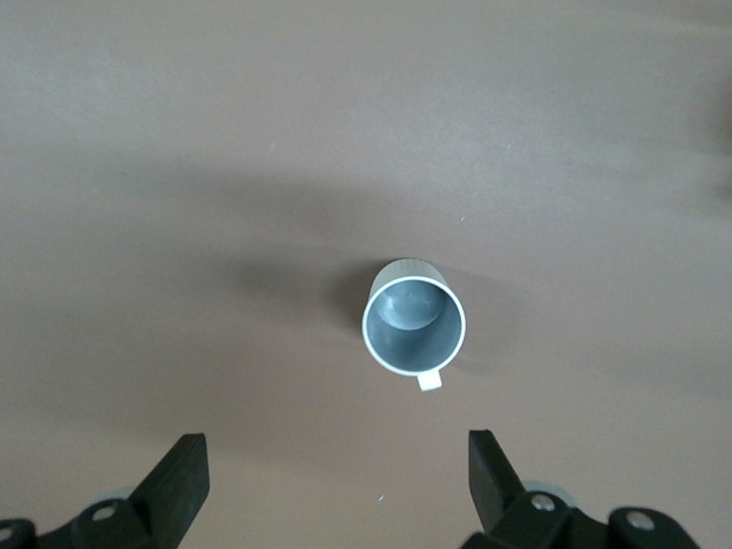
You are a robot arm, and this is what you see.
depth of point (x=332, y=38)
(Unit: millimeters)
That's 387 mm.
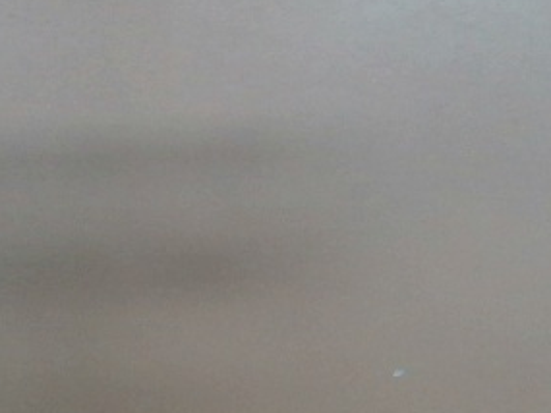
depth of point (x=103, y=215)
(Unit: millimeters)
That's 637 mm.
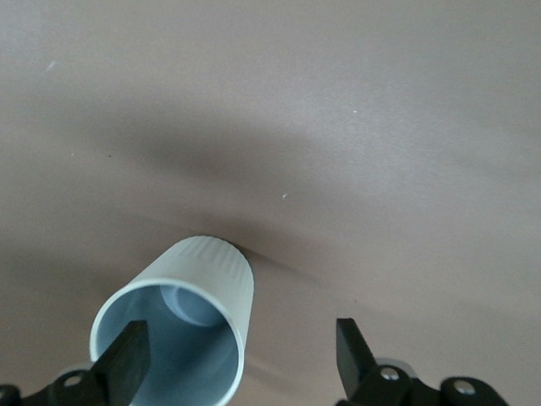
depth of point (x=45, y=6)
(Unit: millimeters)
That's 242 mm.
